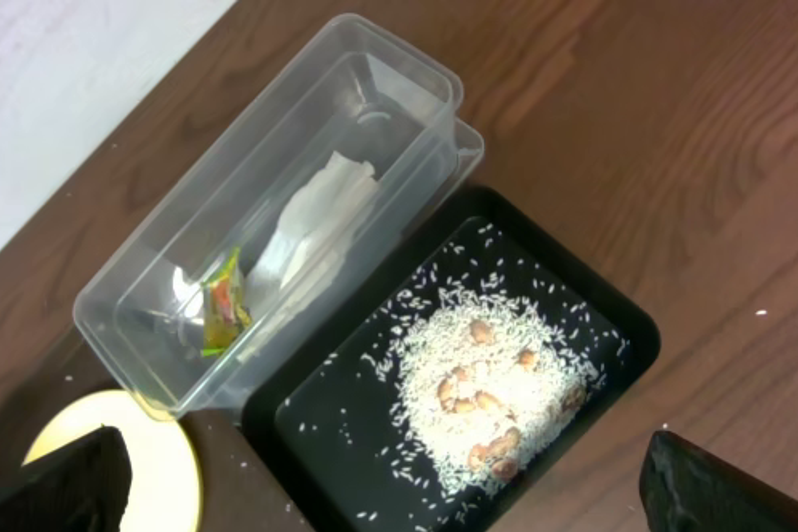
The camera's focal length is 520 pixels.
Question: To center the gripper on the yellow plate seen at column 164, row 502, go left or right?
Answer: My answer: left.

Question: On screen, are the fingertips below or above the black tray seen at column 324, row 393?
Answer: In the photo, the fingertips are below the black tray seen at column 324, row 393.

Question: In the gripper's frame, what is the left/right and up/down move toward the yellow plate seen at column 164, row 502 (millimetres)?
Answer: Go 182 millimetres left and 277 millimetres down.

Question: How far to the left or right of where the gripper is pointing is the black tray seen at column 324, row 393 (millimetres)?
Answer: It's 46 millimetres left.

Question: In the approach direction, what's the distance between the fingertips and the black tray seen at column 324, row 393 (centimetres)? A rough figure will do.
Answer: Approx. 28 centimetres.

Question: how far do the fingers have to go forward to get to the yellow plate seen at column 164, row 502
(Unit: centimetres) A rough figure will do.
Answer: 25 centimetres.

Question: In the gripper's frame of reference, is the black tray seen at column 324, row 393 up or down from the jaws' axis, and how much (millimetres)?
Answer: Move the gripper 188 millimetres down.

